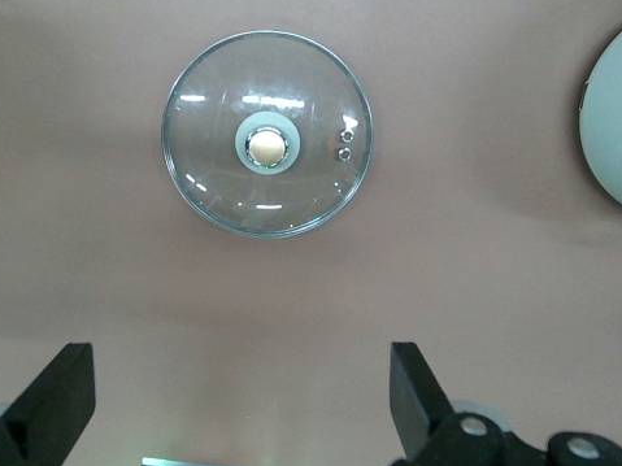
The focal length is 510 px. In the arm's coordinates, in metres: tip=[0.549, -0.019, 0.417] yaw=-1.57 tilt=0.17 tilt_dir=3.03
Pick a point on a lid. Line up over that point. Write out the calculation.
Lid: pixel (266, 125)
Spot straight below the gripper: (271, 132)
Error right in the picture: about -0.005 m
Error up in the picture: about 0.007 m
Picture right, in the arm's axes = (cos(yaw), sin(yaw)) = (cos(-1.57), sin(-1.57)) = (0.001, -1.000)
Picture up, in the arm's axes = (-sin(yaw), cos(yaw)) = (1.000, 0.001)
Move = error right * picture right + error up * picture up = -0.005 * (0.001, -1.000) + 0.007 * (1.000, 0.001) = (0.007, 0.005) m
New position = tip + move = (0.549, -0.019) + (0.007, 0.005) = (0.556, -0.014) m
Distance to move = sqrt(0.007^2 + 0.005^2) = 0.009 m
Already lined up (within 0.02 m)? 0.009 < 0.02, so yes
